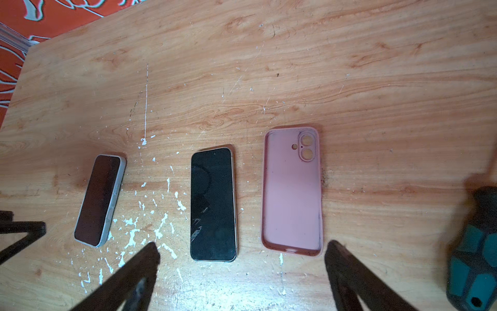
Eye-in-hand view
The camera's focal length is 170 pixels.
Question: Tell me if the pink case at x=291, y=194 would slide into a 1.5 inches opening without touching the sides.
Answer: no

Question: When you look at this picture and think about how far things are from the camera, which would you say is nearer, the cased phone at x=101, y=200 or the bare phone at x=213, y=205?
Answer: the bare phone

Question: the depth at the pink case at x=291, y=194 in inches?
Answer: roughly 9.0 inches

